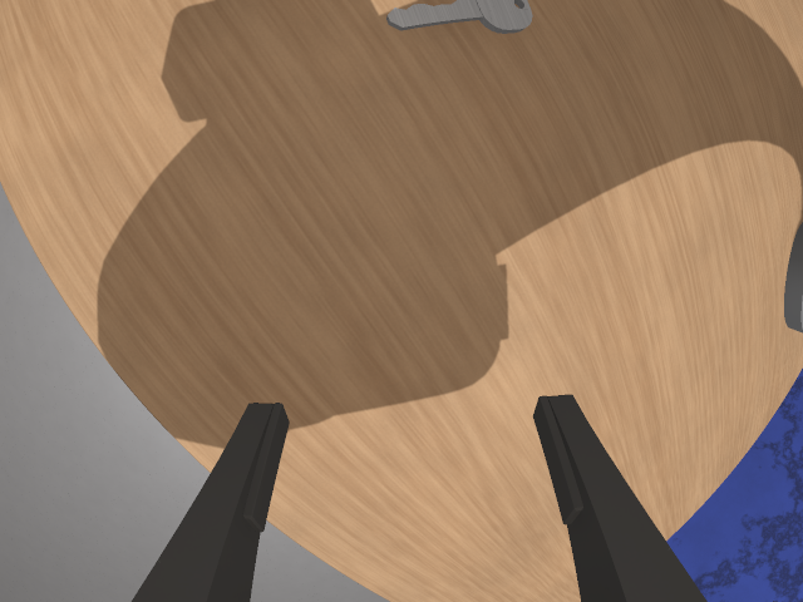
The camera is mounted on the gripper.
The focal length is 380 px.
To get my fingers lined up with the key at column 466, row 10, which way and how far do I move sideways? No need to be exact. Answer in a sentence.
With respect to the gripper tips, the lateral displacement of the key at column 466, row 10 is 18 millimeters right.
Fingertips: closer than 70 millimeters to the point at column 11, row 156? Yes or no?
no
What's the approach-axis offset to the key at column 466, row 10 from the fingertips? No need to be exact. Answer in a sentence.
In the gripper's forward direction, the gap from the tips to the key at column 466, row 10 measures 71 millimeters.
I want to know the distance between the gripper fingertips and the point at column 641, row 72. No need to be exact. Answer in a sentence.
The separation between the fingertips and the point at column 641, row 72 measures 158 millimeters.
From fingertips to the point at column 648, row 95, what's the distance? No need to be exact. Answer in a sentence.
The distance from the fingertips to the point at column 648, row 95 is 153 millimeters.
